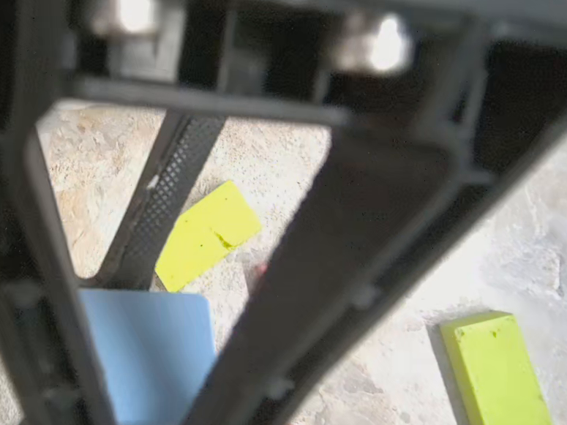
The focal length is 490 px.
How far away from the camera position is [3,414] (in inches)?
9.75

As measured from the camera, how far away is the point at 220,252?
25.9 cm

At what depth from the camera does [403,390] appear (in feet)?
0.942

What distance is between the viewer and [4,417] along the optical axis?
248 millimetres

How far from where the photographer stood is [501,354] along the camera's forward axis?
0.283 metres

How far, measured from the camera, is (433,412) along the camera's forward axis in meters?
0.289

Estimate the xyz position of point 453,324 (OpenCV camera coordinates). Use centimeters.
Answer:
(7.8, 5.0, 28.6)

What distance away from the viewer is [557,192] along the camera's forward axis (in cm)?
30.8

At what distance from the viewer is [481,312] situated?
0.296 m
